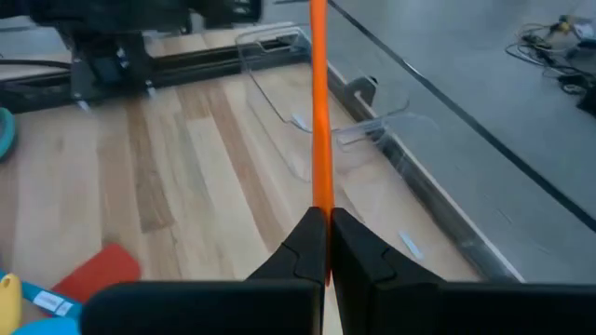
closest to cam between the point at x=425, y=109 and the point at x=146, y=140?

point at x=146, y=140

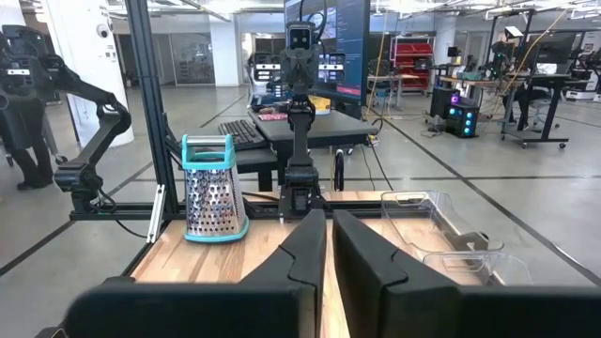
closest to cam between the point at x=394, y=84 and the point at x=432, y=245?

point at x=432, y=245

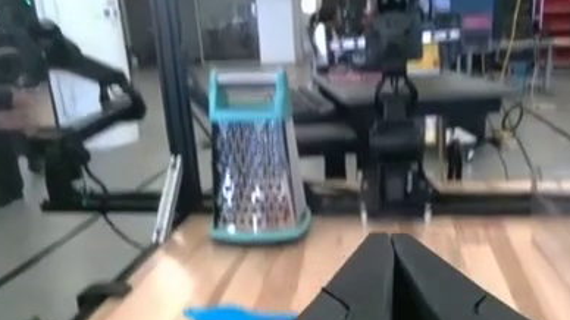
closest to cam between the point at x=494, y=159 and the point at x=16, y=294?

point at x=16, y=294

